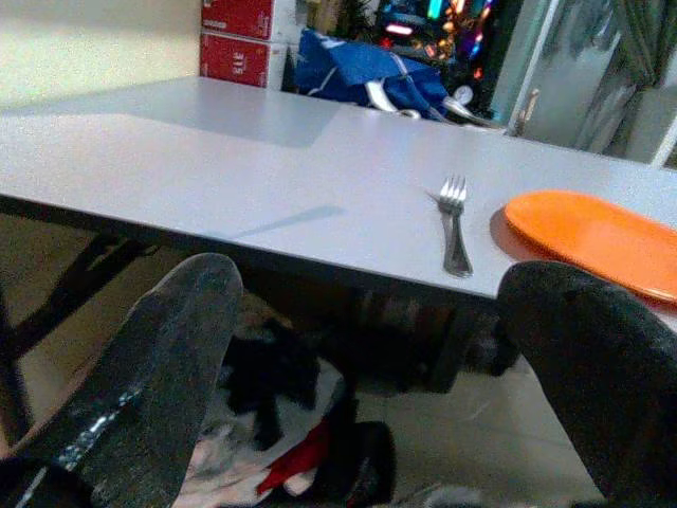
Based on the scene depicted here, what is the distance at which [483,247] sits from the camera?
0.370 metres

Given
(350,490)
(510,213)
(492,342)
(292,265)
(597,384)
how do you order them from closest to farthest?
(597,384) < (292,265) < (510,213) < (350,490) < (492,342)

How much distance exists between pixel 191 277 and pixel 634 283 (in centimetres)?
35.7

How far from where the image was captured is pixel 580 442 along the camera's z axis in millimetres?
76

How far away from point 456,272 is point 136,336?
280 millimetres

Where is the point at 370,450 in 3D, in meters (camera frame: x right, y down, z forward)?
(0.065, 0.397, 0.857)

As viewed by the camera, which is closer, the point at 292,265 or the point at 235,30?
the point at 292,265

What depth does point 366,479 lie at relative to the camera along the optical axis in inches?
31.93

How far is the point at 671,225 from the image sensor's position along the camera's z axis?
1.725 ft

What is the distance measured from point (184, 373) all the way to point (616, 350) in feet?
0.225

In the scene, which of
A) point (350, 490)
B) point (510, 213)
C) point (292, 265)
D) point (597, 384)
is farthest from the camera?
point (350, 490)

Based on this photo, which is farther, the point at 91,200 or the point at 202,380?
the point at 91,200

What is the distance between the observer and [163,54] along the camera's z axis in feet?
2.578

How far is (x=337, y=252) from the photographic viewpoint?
12.41 inches

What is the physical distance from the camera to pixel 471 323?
1067mm

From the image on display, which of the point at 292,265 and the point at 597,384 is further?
the point at 292,265

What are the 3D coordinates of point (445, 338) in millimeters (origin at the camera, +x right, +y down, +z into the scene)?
(275, 220, 1095)

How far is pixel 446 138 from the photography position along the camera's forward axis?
0.765 meters

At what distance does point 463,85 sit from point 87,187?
1.058m

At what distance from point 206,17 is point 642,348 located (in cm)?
100.8

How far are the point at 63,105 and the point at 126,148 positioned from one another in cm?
16.4

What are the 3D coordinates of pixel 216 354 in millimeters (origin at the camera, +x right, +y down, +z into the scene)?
(-25, 20, 86)

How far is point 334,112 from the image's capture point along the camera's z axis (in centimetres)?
79.5
